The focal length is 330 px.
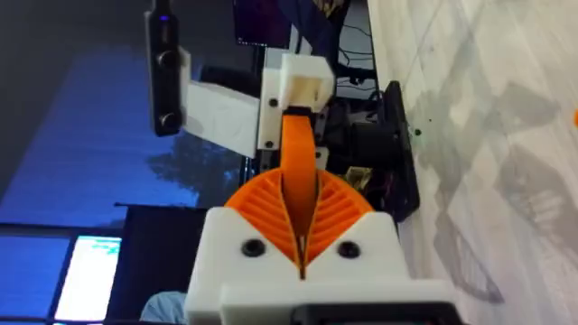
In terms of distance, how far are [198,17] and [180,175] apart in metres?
1.592

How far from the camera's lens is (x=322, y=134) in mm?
310

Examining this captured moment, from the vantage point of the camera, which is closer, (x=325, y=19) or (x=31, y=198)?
(x=325, y=19)

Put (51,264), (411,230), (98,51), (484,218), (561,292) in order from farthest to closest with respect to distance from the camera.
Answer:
(98,51) > (51,264) > (411,230) > (484,218) > (561,292)

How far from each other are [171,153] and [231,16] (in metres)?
1.516

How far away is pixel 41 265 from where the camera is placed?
6.395ft

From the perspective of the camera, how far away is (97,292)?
1947 millimetres

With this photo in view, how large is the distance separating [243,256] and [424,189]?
301 millimetres

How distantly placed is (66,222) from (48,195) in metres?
0.221

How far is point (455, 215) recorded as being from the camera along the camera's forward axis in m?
0.317

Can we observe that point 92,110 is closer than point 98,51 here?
Yes

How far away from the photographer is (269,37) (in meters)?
2.129

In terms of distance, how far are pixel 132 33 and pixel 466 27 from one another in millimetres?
2882

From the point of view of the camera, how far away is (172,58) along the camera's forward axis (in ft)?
1.037

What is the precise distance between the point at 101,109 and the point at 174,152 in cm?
61.5

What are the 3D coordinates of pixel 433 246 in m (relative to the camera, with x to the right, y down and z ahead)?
(0.150, 0.095, 0.351)

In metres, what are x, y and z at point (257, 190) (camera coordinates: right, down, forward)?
(-0.019, 0.018, 0.176)

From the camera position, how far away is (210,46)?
2.890 meters

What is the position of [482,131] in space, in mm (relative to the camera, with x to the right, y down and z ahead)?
(165, -23, 288)

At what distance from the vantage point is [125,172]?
7.213 ft

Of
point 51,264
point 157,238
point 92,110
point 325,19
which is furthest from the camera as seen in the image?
point 92,110

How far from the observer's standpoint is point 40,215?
2028mm

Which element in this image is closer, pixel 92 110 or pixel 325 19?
pixel 325 19
